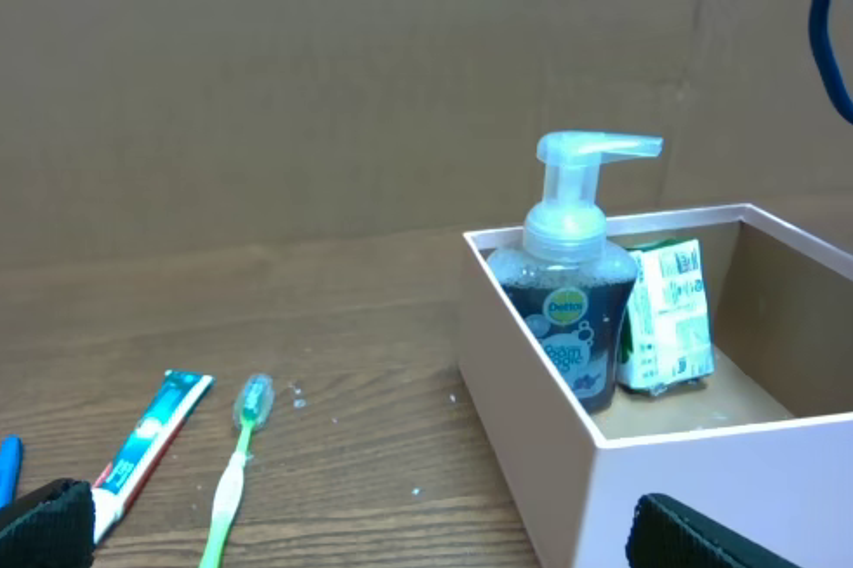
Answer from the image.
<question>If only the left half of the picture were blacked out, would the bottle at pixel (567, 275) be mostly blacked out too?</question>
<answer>No</answer>
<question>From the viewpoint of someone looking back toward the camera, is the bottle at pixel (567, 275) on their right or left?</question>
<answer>Left</answer>
